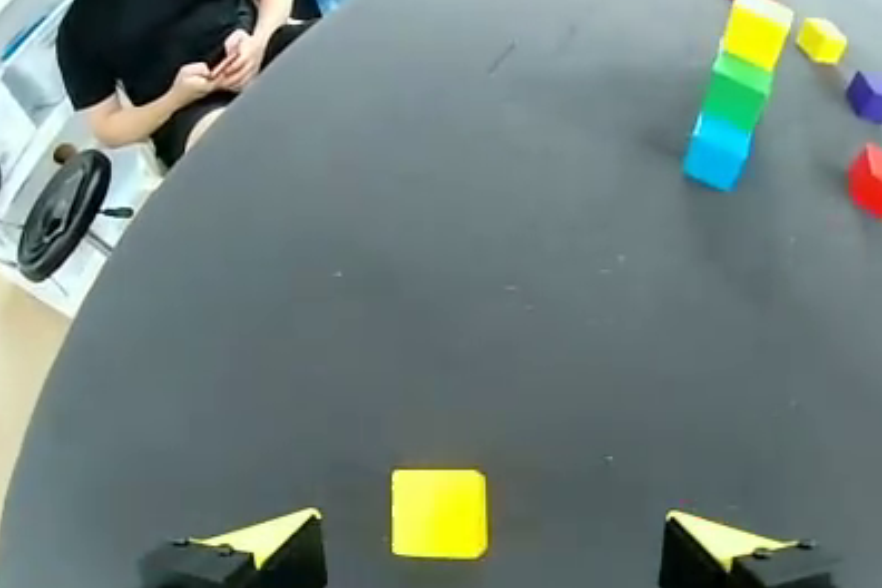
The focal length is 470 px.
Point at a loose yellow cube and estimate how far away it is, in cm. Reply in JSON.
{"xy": [442, 513], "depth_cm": 15.3}
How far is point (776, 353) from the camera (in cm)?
19.4
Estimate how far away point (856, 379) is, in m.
0.18
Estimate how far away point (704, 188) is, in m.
0.23
